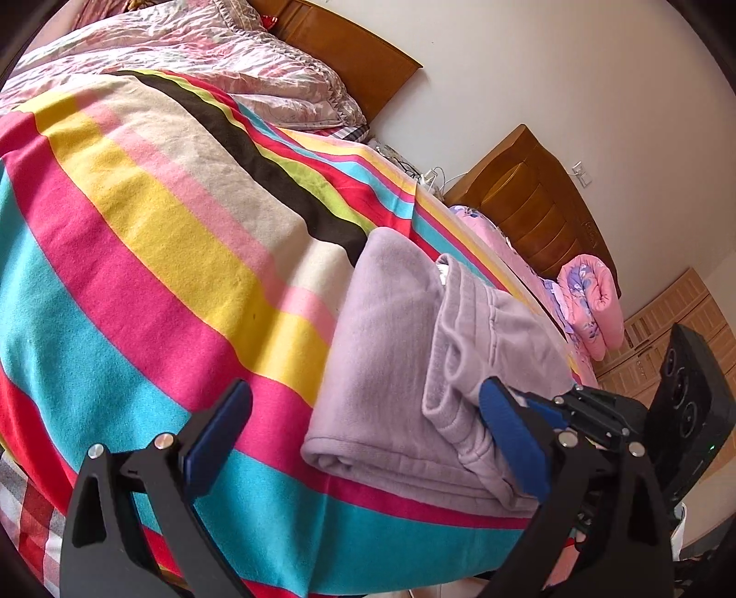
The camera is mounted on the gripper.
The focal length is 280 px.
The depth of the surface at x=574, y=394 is 165 millimetres.
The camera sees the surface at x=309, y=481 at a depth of 126 millimetres.
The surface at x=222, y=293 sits 146 millimetres from the camera.
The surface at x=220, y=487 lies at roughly 99 millimetres from the camera.
